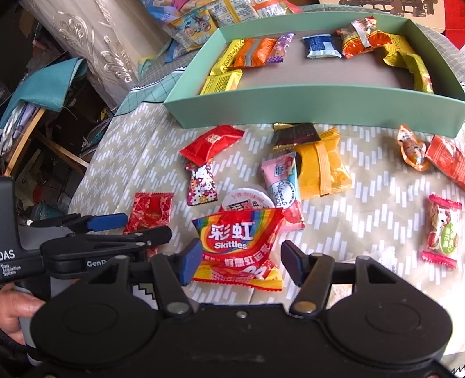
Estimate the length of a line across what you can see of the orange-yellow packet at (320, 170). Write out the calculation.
Physical size ≈ 5.1 cm
Endpoints: (313, 142), (327, 194)
Apparent size = √((327 - 313)² + (194 - 142)²) = 54 px
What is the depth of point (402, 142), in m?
0.17
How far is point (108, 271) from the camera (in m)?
0.07
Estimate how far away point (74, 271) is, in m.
0.12
